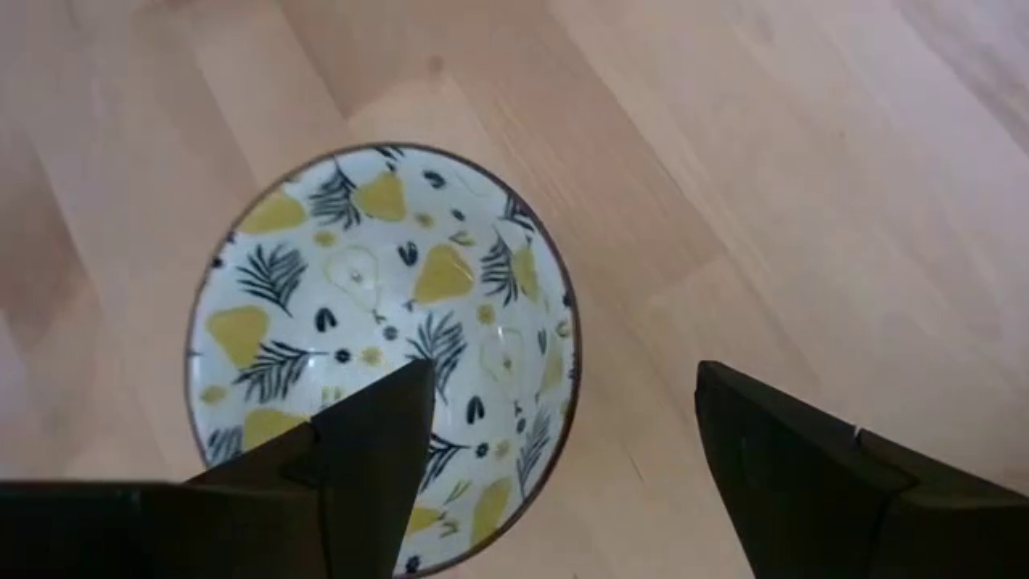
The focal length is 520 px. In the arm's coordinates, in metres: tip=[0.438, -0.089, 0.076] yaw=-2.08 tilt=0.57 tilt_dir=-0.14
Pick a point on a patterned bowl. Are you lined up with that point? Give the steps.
Patterned bowl: pixel (388, 264)
Going straight down, the gripper lands at: (580, 386)
Offset right in the picture ≈ -0.073 m
Offset up in the picture ≈ 0.044 m
Picture right, in the arm's axes = (cos(yaw), sin(yaw)) = (cos(-2.08), sin(-2.08)) = (-0.487, -0.873)
Picture up, in the arm's axes = (-sin(yaw), cos(yaw)) = (0.873, -0.487)
Move = offset right × picture right + offset up × picture up = -0.073 × (-0.487, -0.873) + 0.044 × (0.873, -0.487) = (0.074, 0.042) m
New position = tip + move = (0.438, -0.089) + (0.074, 0.042) = (0.512, -0.047) m
Length of the move = √(0.074² + 0.042²) = 0.085 m
Lined up (within 0.02 m)? 0.085 ≥ 0.02, so no
